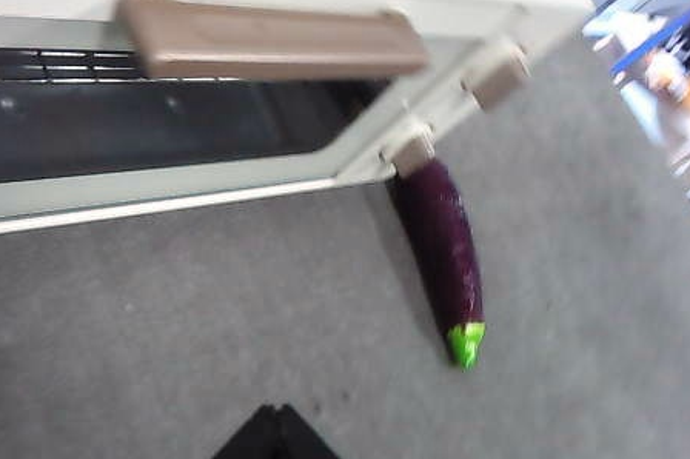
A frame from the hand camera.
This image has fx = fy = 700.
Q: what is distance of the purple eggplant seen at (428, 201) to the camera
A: around 51.6 cm
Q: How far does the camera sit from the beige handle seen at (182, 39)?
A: around 22.1 cm
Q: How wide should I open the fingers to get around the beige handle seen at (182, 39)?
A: around 2.5 cm
